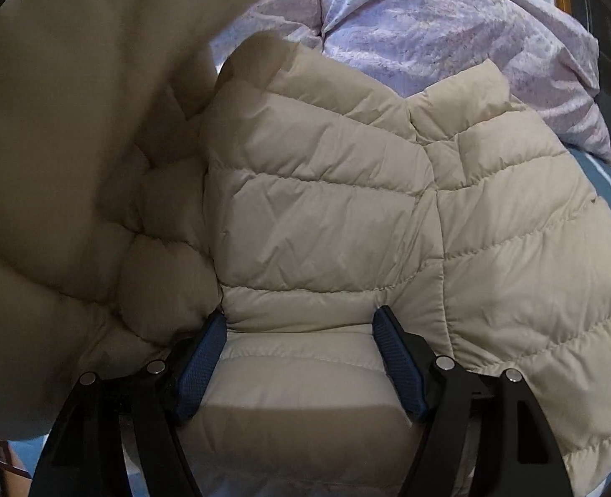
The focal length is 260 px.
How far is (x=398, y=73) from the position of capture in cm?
28.7

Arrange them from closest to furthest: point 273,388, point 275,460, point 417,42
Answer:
1. point 275,460
2. point 273,388
3. point 417,42

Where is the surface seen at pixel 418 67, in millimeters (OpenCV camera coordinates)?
(158, -250, 270)

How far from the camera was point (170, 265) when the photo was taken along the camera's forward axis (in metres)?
0.090

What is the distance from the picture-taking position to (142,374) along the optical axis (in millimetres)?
62

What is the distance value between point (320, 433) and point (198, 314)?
6.3cm

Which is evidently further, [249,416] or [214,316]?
[214,316]

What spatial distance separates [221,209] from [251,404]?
0.069 meters

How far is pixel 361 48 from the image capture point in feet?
0.950

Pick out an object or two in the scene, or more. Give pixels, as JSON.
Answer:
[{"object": "lilac duvet", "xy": [446, 39]}]

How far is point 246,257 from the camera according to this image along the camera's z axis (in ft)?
0.322

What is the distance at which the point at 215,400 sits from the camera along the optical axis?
0.073 m

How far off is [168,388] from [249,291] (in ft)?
0.173

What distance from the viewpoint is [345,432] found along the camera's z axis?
0.208ft

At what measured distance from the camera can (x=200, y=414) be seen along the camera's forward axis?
0.218 ft

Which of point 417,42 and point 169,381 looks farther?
point 417,42

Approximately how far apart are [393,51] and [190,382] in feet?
1.340

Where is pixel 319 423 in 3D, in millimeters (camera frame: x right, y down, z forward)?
(5, 54, 67)
